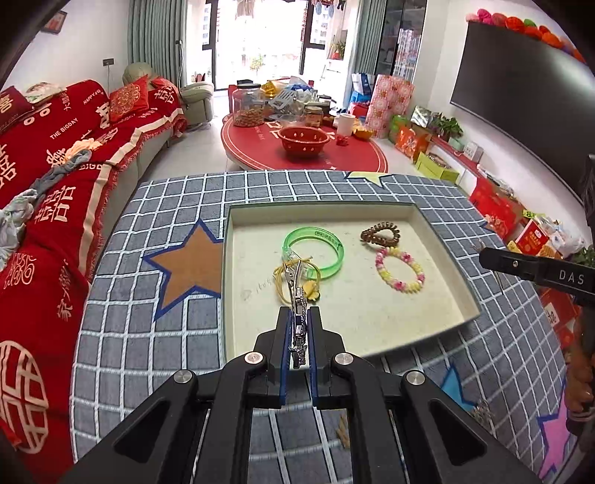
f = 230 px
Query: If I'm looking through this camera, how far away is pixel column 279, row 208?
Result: 0.307 m
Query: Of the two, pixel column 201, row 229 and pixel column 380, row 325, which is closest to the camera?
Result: Pixel column 380, row 325
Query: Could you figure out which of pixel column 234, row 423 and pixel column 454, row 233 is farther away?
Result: Pixel column 454, row 233
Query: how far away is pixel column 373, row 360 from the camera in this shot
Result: 0.206 m
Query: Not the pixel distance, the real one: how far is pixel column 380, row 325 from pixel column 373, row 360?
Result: 0.041 m
